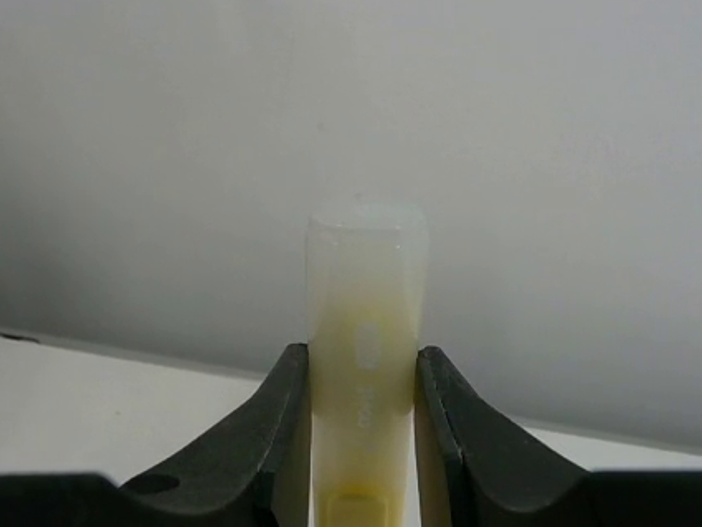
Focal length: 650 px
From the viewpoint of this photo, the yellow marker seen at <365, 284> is 12.1 cm away.
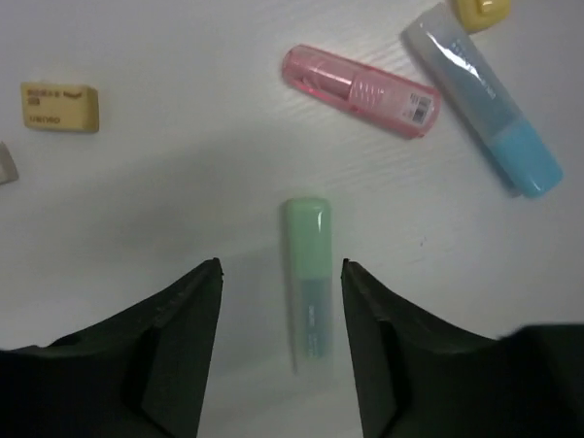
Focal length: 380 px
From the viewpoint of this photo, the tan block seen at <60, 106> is 19.2 cm away.
